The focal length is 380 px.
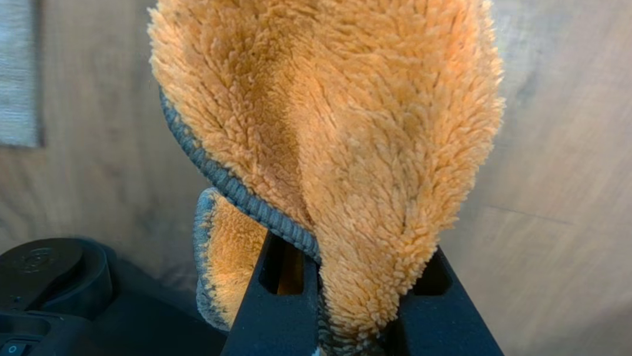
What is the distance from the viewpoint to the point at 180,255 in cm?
50.9

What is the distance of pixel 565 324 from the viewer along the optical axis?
0.53 meters

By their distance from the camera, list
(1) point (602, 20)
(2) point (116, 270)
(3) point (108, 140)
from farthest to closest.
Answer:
(2) point (116, 270) → (3) point (108, 140) → (1) point (602, 20)

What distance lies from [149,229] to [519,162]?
1.546 feet

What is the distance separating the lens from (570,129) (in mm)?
426

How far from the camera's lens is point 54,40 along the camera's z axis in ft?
1.31

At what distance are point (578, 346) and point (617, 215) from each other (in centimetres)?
21.6

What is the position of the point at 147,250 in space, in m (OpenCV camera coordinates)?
(-0.231, 0.098, 0.506)

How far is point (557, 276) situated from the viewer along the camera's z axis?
19.64 inches

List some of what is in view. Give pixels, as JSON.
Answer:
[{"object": "cloth", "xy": [340, 130]}]

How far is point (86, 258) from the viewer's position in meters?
0.47

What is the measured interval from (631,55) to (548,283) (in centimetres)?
29.1

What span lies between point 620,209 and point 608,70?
0.564 feet

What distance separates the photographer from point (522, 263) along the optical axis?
19.57 inches

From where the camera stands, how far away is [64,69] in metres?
0.41

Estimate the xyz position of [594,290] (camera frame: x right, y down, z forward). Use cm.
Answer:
(37.4, 15.1, 50.4)

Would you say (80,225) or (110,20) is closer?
(110,20)

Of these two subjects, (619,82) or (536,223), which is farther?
(536,223)
